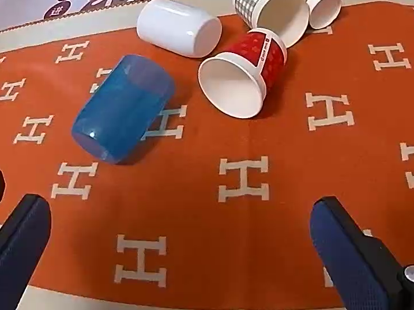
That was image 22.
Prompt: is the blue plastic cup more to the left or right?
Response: left

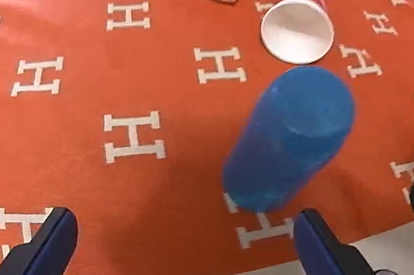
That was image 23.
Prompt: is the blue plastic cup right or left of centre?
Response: right

